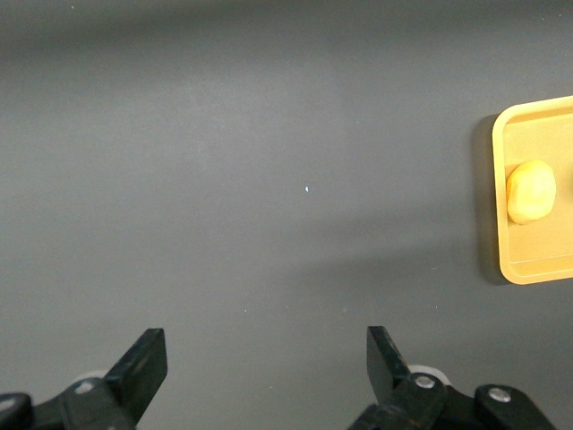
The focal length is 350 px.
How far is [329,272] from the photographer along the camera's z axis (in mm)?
544

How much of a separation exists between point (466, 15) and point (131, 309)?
66.7 cm

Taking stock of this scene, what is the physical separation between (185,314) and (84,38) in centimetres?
43.6

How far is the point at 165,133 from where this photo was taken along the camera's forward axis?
0.512 meters

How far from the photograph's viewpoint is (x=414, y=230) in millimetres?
531

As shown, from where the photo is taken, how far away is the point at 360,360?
568 millimetres

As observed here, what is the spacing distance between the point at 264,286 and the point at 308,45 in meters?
0.363

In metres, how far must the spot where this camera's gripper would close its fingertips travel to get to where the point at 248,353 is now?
0.439

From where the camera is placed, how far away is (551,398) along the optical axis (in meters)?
0.575

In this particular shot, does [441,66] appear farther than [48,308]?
No

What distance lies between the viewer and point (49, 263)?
0.549 meters

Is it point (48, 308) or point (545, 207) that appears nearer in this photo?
point (545, 207)

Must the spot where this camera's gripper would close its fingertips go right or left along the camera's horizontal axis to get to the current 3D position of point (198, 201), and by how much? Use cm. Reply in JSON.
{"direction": "left", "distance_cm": 12.8}

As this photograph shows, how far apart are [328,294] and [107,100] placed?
44.2cm

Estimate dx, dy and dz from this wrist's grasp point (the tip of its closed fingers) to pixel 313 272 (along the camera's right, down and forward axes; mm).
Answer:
(49, 22, 380)

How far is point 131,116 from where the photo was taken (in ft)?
1.668

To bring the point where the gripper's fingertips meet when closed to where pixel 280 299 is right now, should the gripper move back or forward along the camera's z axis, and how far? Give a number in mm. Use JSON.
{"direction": "forward", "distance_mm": 389}

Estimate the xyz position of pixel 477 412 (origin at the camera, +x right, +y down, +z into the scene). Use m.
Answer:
(0.053, 0.055, 0.097)

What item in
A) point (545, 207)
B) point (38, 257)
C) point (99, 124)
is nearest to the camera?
point (545, 207)

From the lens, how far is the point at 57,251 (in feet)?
1.788

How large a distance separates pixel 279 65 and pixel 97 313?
48.3 cm

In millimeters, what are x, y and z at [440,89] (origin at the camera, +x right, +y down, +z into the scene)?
(218, -186, 495)

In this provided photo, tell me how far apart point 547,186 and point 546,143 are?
0.079m

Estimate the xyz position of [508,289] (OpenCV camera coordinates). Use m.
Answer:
(0.346, 0.112, 0.544)

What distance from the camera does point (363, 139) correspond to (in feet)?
1.670

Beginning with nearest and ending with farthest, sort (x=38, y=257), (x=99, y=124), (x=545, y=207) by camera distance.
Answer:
(x=545, y=207) → (x=99, y=124) → (x=38, y=257)

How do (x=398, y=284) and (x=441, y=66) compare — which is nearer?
(x=441, y=66)
